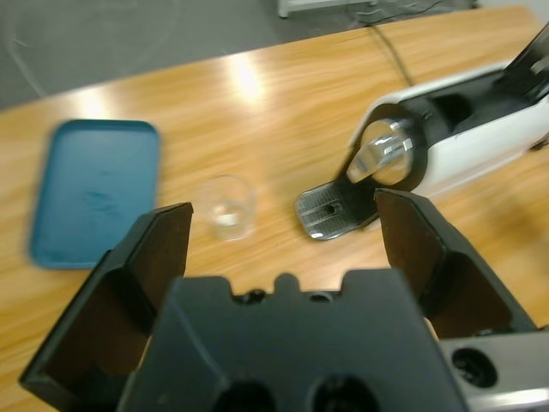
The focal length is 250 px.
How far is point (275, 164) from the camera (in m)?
0.43
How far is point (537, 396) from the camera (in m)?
0.04
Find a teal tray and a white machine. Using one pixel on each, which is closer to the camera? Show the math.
Teal tray: pixel (89, 201), depth ≈ 37.7 cm
White machine: pixel (480, 137), depth ≈ 22.7 cm
Compare the depths: 22.7 < 37.7
Closer: white machine
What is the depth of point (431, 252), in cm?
8.1
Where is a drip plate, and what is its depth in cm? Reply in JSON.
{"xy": [331, 210], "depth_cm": 39.0}
